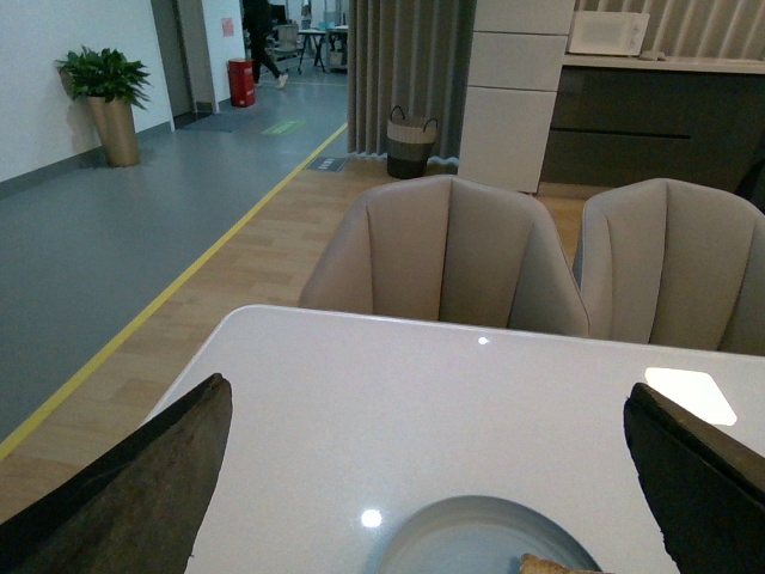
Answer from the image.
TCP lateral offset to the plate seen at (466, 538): 7.1 cm to the right
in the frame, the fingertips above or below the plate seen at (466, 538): Above
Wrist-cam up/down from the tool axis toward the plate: Down
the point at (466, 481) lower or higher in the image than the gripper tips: Lower
